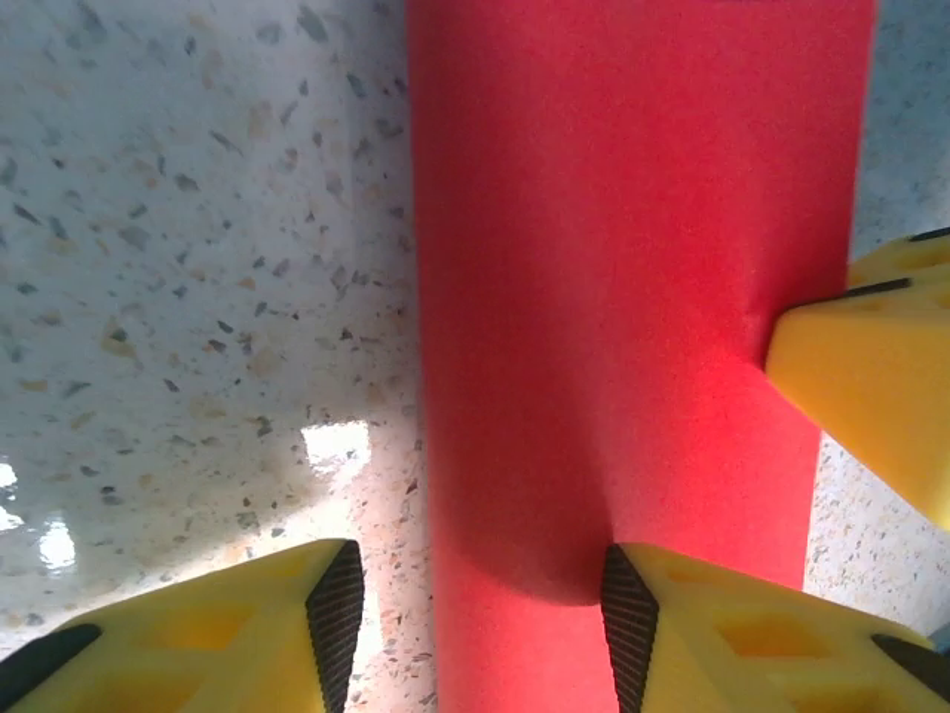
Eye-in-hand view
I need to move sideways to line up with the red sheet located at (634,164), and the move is 2 centimeters right.
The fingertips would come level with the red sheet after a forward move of 3 centimeters.
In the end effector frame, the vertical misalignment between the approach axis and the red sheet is 6 centimeters up.
